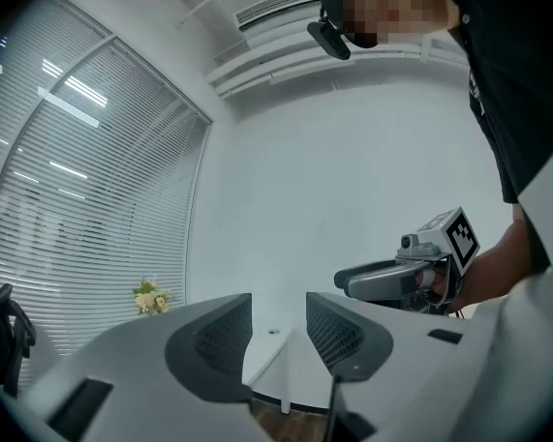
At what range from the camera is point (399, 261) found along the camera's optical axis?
174 millimetres

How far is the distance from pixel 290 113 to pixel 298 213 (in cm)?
99.0

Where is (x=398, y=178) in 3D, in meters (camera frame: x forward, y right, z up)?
(0.735, 0.771, 0.275)

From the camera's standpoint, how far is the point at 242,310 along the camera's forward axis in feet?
0.312

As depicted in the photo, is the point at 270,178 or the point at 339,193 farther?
the point at 270,178

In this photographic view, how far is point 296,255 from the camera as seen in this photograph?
0.884 metres

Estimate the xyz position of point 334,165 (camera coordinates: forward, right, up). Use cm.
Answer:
(91.6, 39.3, 38.0)

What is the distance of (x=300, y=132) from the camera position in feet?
3.563

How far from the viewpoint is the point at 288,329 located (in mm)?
742

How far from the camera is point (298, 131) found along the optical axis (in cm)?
109.7

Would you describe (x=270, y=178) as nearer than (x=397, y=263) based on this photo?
No

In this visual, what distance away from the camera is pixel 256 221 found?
1.047 meters

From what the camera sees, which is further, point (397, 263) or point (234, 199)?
point (234, 199)

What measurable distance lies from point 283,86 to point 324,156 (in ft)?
3.977

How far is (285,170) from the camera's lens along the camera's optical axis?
1.052m

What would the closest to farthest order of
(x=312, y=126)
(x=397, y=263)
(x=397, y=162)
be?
1. (x=397, y=263)
2. (x=397, y=162)
3. (x=312, y=126)

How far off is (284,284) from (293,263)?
15.0cm

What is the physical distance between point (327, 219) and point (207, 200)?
897mm

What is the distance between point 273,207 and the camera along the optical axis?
1.019m

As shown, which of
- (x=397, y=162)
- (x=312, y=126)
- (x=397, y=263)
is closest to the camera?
(x=397, y=263)

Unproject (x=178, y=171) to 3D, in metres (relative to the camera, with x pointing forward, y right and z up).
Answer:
(0.888, -0.678, 0.340)

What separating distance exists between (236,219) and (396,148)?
128.5 centimetres

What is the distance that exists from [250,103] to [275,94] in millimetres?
325
